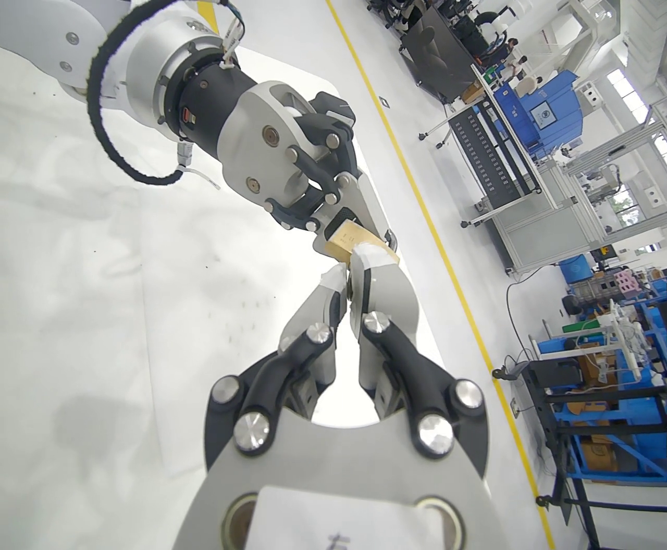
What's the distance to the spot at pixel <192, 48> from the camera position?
14 cm
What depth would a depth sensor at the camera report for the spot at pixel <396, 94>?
300 cm
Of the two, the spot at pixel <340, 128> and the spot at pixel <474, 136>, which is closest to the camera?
the spot at pixel <340, 128>
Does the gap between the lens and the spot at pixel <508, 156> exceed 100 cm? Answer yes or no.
yes
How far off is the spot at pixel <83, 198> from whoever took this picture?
24 cm
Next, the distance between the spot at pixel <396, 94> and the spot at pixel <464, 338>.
291 cm
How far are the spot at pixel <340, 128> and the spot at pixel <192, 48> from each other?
10 cm
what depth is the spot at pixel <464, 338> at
188 cm
